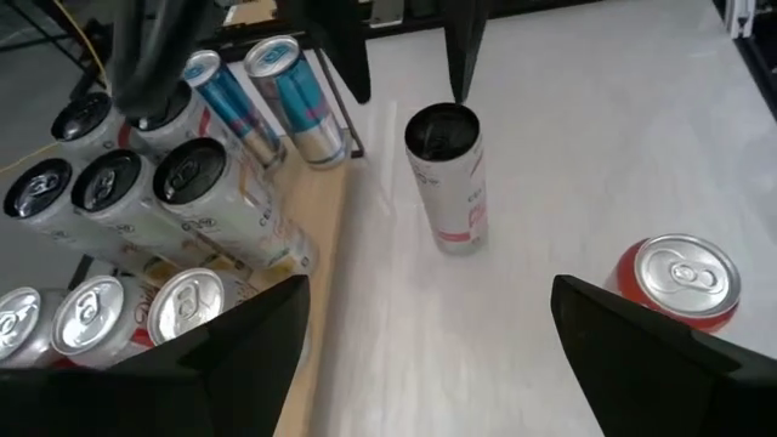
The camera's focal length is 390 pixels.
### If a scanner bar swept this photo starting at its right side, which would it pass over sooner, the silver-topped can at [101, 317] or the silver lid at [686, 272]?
the silver lid

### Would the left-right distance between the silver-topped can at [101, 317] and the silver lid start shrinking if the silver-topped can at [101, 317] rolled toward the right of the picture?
yes

